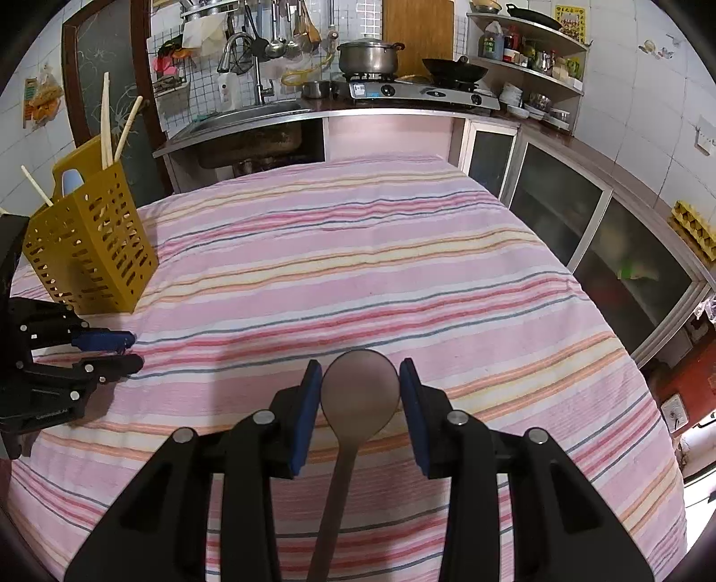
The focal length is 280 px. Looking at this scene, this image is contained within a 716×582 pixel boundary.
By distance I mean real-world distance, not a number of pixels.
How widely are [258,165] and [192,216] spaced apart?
83.3 cm

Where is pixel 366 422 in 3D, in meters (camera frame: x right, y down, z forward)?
(0.003, 0.053, 0.107)

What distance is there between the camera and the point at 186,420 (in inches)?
5.47

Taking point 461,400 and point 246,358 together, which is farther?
point 246,358

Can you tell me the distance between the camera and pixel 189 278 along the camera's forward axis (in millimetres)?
223

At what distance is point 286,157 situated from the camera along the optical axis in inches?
38.97

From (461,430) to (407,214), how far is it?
0.803 feet

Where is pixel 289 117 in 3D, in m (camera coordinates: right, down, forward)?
(-0.231, -0.589, 0.764)

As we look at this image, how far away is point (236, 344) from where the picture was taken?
17.8 cm

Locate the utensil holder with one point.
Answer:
(90,251)

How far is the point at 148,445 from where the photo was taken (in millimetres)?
122

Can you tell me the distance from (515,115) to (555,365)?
1.550m

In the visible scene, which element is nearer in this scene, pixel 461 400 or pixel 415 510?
pixel 415 510

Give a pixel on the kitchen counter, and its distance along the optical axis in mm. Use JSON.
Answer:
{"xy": [313, 112], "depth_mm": 774}

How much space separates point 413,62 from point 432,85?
1.162ft

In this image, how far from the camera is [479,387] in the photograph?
0.496 feet

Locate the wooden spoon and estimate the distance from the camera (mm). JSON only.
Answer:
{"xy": [358, 394], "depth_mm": 112}

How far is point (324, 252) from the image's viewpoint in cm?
24.3

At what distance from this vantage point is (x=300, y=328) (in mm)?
188

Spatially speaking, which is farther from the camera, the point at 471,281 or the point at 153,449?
the point at 471,281
